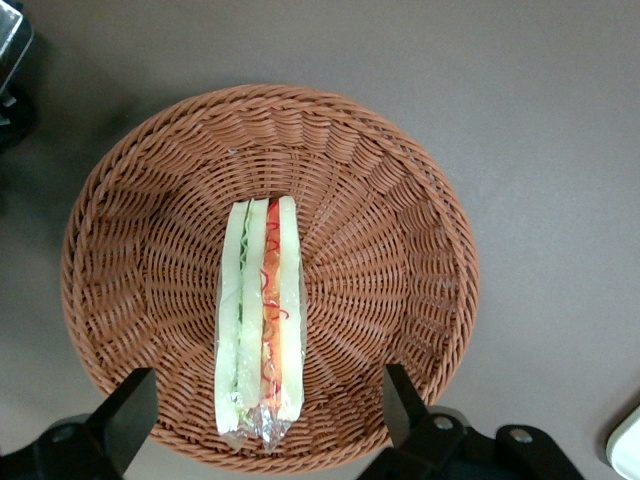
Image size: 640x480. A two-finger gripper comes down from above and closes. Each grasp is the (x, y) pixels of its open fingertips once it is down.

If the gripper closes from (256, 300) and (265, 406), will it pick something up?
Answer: No

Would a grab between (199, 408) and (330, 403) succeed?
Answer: Yes

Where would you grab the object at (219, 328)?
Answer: [[201, 356], [320, 353]]

